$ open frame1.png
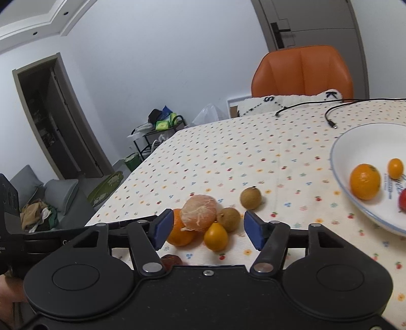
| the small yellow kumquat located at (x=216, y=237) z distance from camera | 17.4 centimetres |
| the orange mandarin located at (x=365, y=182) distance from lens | 13.6 centimetres |
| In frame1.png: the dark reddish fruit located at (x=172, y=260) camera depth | 16.7 centimetres |
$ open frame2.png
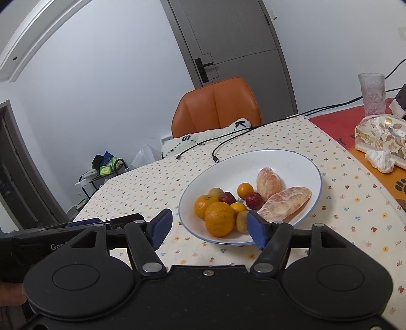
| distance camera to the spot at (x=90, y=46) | 136.3 centimetres |
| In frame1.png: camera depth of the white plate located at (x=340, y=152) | 19.0 centimetres |
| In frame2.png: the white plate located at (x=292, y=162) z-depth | 28.0 centimetres |
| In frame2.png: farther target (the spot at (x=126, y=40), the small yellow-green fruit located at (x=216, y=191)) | the spot at (x=126, y=40) |
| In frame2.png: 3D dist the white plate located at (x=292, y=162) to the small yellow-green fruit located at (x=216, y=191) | 12.8 centimetres |
